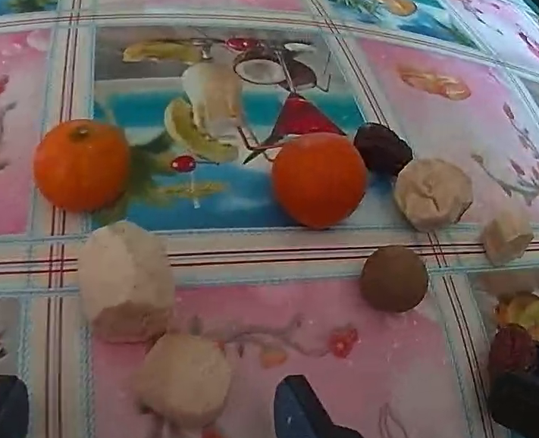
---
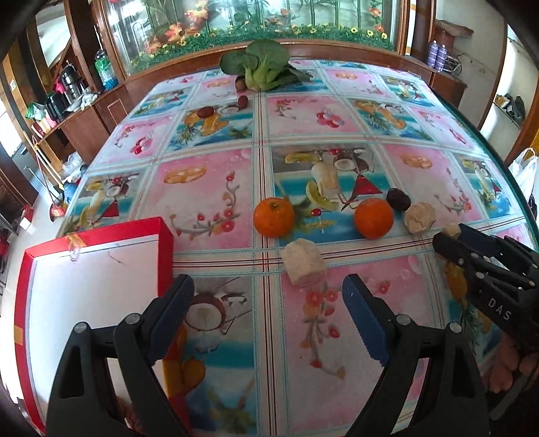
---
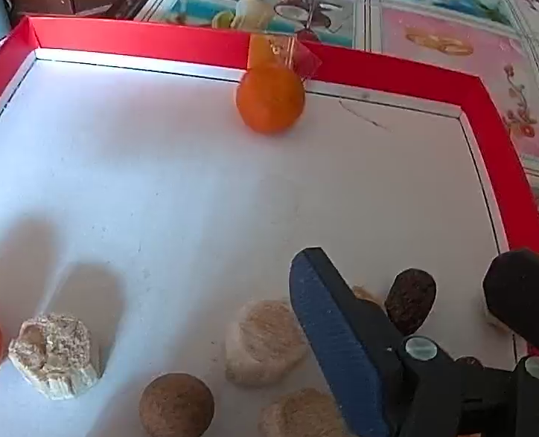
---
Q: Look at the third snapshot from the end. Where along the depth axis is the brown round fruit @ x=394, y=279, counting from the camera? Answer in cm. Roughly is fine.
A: 15
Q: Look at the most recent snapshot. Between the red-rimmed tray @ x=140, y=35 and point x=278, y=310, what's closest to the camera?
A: point x=278, y=310
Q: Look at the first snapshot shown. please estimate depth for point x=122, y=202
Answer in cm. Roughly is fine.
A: 16
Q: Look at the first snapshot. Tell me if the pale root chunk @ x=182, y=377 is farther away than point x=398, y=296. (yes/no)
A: no
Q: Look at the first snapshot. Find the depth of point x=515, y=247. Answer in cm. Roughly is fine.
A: 18
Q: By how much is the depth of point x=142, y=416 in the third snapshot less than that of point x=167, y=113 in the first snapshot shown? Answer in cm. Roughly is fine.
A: 7
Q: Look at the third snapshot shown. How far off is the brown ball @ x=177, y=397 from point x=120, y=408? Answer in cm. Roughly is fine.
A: 3
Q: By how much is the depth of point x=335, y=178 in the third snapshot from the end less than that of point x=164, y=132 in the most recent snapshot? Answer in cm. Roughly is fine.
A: 5
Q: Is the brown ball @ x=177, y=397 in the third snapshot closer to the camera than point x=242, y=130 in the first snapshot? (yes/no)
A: yes
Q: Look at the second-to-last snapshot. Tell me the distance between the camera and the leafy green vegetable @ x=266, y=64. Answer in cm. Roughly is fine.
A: 28
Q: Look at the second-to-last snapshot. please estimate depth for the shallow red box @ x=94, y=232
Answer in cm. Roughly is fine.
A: 15
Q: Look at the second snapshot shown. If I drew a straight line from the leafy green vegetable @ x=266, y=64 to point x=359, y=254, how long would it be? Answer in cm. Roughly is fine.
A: 33
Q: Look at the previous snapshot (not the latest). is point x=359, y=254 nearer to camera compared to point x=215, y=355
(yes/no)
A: no
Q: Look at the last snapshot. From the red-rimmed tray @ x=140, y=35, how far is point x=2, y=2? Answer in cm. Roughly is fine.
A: 141
